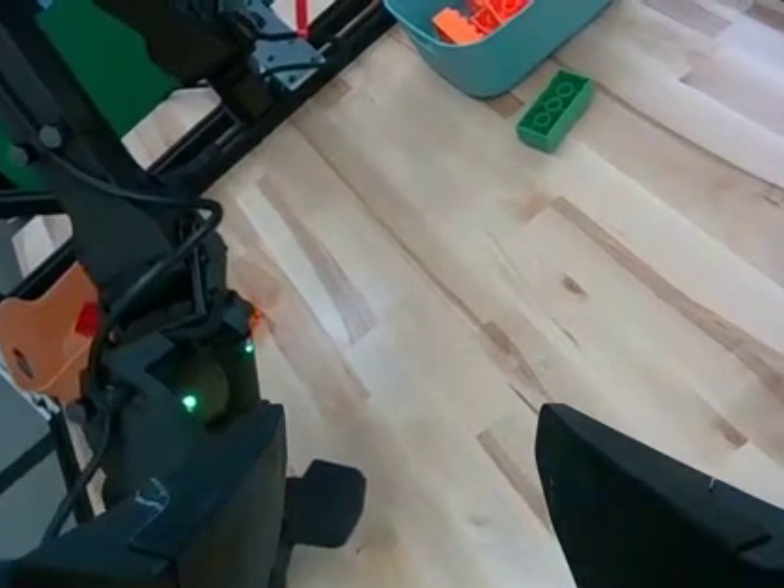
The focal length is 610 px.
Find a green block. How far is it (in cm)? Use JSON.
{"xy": [560, 105], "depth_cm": 49.8}
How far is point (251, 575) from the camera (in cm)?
8.2
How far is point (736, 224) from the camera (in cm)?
42.1
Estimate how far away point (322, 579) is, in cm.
44.4
